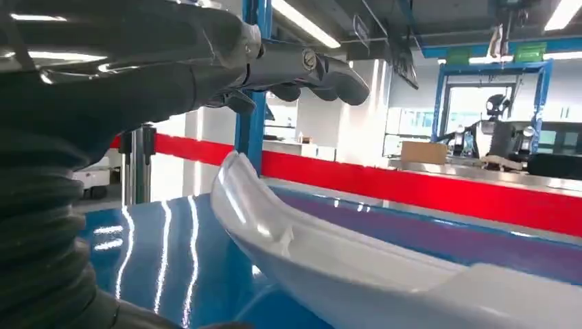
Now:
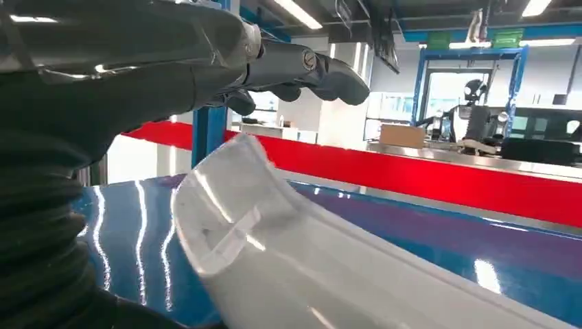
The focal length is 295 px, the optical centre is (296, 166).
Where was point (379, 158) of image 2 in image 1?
[400, 175]
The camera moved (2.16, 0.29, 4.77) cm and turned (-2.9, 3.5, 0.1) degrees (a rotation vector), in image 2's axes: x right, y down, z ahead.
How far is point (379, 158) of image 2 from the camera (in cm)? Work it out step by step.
Match in image 1: (400, 175)
Lens distortion: small
With the camera's turn undone = (400, 175) rotated by (2.9, -3.5, -0.1) degrees = (380, 160)
Parallax in y = 160 - 158 = 2 px, too small to triangulate
Estimated depth ~ 43.8 cm
